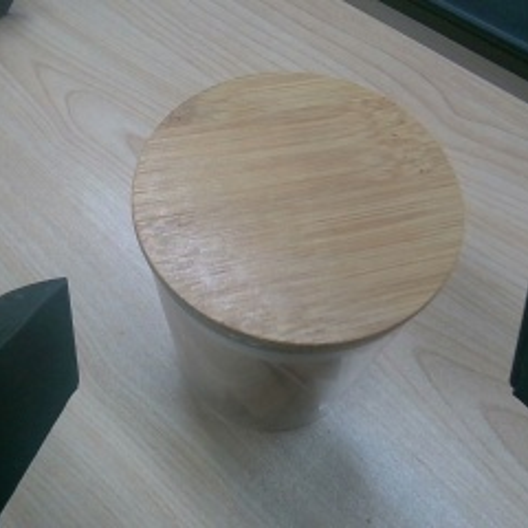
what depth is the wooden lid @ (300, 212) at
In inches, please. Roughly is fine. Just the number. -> 4
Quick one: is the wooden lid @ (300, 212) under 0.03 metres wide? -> No
